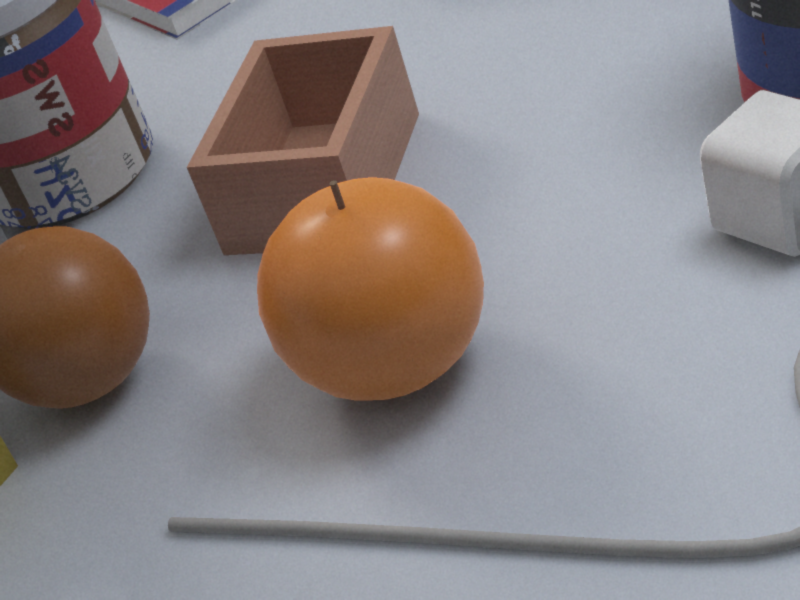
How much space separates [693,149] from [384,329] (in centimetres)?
17.6

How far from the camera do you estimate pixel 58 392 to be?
0.547 m

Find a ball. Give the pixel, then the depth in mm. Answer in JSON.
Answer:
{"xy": [67, 317], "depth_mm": 535}

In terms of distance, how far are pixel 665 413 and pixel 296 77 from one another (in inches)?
9.86

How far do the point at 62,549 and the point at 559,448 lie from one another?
0.562 feet

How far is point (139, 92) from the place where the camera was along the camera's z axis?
2.465ft

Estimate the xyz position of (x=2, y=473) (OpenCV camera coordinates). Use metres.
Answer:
(-0.143, 0.062, 0.554)

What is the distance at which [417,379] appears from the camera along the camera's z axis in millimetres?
509

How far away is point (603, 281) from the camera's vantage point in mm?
555

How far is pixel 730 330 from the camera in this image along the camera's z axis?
1.703ft

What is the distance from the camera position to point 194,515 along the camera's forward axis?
51.7cm

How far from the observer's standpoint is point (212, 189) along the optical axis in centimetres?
60.5

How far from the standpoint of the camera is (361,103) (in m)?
0.605

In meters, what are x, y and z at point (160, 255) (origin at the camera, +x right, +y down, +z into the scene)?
(-0.099, -0.018, 0.640)

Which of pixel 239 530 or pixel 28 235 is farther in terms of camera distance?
pixel 28 235

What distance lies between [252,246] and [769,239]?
0.207 metres

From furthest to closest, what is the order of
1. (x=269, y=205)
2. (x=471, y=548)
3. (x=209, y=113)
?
(x=209, y=113)
(x=269, y=205)
(x=471, y=548)

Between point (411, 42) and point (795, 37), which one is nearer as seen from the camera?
point (795, 37)
